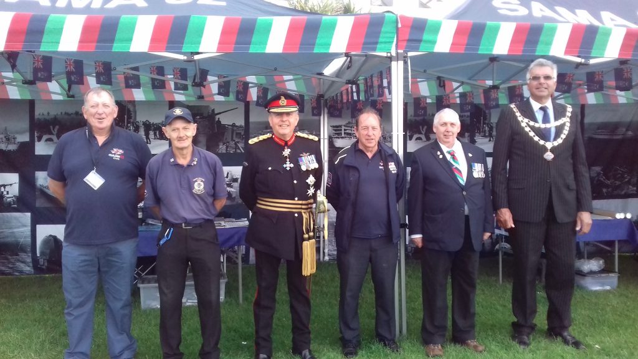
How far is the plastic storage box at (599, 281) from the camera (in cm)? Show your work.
Edges: (575, 281), (618, 281)
Real span ~ 41.2 cm
Apparent span = 618 - 575 = 43 px
Focal length ~ 540 px
Depth = focal length * real span / apparent span = 540 * 41.2 / 43 = 517.4 cm
